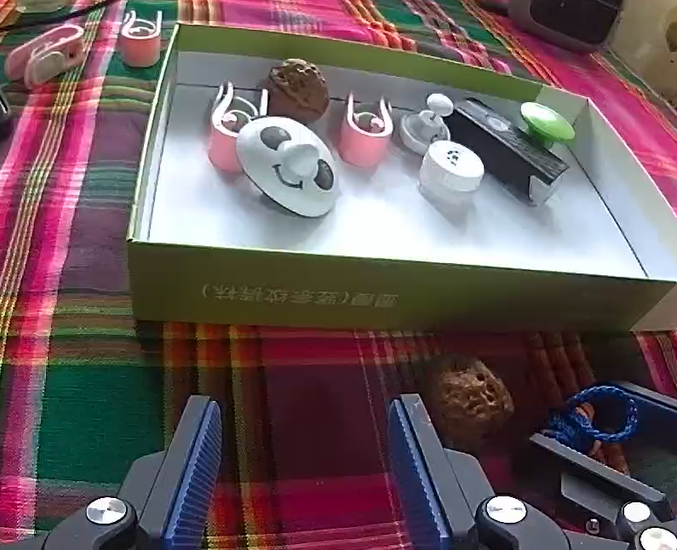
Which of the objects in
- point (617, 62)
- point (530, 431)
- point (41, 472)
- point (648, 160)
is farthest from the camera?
point (617, 62)

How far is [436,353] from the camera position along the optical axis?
0.580ft

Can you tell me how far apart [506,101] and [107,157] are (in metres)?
0.212

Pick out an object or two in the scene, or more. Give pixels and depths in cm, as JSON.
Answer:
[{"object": "shallow green box lid", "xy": [389, 295], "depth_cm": 15.9}, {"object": "small pink holder", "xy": [140, 39], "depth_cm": 23.7}, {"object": "pink clip", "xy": [46, 52], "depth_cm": 21.6}]

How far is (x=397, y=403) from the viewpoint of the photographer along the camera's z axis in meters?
0.114

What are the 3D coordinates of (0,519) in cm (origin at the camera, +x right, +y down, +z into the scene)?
(-8.8, 6.5, 10.6)

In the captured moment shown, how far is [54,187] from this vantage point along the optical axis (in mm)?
181

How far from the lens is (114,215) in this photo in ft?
0.592

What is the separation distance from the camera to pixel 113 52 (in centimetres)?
25.5

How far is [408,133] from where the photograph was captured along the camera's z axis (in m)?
0.239

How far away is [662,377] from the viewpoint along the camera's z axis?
198 mm

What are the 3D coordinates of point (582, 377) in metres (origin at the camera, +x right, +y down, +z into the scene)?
(0.096, 0.040, 0.187)

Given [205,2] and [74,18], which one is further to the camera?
[205,2]

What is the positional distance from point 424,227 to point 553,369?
0.256ft

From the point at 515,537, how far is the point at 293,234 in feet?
0.468

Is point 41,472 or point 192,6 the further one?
point 192,6

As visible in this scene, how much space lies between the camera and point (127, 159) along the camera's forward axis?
7.93 inches

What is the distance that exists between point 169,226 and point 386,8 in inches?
12.06
